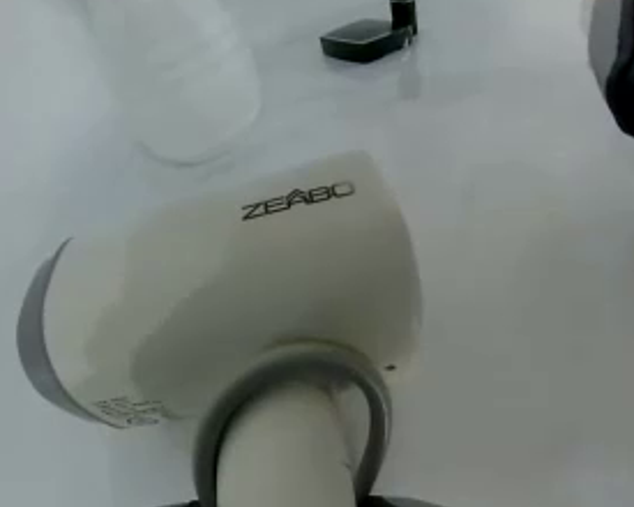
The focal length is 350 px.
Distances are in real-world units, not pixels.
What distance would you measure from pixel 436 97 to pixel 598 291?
17.3cm

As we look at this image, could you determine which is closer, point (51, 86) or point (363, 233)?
point (363, 233)

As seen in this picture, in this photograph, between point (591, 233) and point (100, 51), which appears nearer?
point (591, 233)

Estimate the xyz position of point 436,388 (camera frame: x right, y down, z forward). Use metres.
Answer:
(0.045, 0.047, 0.118)

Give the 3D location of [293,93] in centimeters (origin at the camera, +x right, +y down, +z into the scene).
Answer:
(-1.7, -13.4, 28.9)

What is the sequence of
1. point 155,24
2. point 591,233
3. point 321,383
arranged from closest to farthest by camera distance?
1. point 321,383
2. point 591,233
3. point 155,24

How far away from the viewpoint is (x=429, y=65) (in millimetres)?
285

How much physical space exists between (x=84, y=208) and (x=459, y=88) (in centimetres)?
30.4

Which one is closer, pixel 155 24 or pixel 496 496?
pixel 496 496

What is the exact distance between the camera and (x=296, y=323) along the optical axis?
0.086m

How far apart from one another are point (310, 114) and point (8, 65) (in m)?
0.271

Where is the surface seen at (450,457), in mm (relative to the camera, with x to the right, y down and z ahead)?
(47, 66, 101)

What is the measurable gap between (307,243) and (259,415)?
0.044 metres

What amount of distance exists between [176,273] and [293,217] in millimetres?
34

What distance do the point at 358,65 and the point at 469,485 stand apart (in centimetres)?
31.9

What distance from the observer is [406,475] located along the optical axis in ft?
0.325

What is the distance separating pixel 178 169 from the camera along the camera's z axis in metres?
0.248

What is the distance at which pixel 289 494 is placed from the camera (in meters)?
0.063

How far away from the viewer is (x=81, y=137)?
30.8cm

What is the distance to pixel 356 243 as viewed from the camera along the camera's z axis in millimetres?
85

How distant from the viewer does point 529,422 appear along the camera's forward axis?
0.339 ft

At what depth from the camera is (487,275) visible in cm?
14.5

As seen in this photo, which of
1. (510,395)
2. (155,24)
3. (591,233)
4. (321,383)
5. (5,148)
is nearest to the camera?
(321,383)
